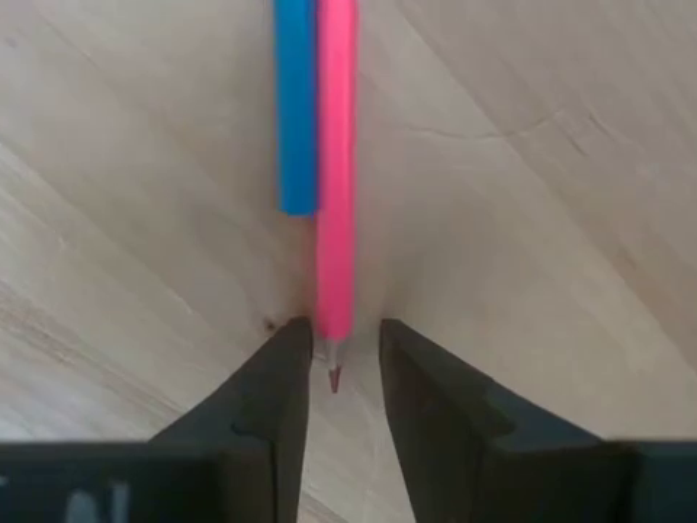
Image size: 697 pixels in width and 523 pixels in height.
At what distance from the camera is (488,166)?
0.097m

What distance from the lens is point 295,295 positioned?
0.315ft

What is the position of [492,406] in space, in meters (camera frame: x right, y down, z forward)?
(0.020, 0.020, 0.068)

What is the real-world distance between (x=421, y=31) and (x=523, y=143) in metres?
0.030

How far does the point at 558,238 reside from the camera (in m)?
0.107

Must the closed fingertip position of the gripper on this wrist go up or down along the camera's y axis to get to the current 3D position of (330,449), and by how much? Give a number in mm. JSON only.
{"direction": "down", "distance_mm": 24}

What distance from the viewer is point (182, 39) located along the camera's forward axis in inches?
3.04

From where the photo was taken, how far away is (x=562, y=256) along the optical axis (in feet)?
0.355

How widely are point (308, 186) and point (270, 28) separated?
0.028 meters

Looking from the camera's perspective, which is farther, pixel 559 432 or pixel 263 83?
pixel 263 83

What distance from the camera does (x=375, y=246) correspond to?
0.319 feet

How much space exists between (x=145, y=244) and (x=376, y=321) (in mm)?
49

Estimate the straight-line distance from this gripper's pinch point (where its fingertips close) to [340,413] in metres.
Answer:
0.016

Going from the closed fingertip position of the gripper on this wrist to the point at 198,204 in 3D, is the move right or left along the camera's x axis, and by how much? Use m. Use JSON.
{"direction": "left", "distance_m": 0.029}

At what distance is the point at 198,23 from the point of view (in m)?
0.077

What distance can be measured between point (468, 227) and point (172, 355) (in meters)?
0.066

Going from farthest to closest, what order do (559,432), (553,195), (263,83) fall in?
1. (553,195)
2. (263,83)
3. (559,432)

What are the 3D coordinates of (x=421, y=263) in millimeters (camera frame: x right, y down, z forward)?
(15, 0, 101)

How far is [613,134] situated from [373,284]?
5.8cm

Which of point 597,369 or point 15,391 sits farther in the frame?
point 597,369

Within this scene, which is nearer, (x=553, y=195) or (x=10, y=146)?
(x=10, y=146)

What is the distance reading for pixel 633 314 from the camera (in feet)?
0.387

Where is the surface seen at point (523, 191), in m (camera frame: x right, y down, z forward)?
(0.036, -0.014, 0.101)

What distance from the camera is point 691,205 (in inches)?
4.41

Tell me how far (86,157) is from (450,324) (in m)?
0.080

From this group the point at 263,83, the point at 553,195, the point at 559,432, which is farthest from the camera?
the point at 553,195

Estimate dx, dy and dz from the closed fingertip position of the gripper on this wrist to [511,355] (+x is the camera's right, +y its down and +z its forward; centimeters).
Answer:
(3.7, 0.3, 0.4)
